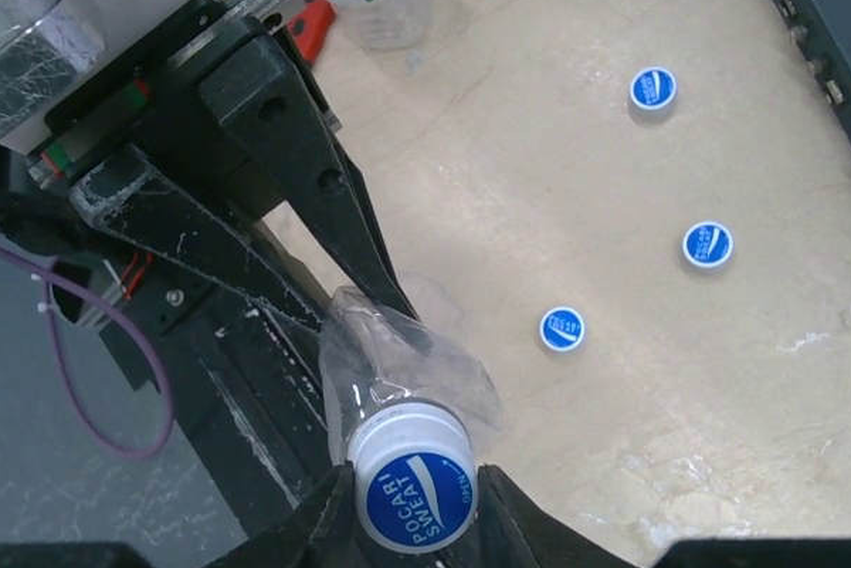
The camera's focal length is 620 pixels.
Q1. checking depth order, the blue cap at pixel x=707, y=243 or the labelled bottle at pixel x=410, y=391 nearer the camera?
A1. The labelled bottle is in front.

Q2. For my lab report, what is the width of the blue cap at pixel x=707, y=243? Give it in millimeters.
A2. Best guess: 30 mm.

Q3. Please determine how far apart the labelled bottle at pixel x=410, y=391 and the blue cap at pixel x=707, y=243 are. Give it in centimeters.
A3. 28.7 cm

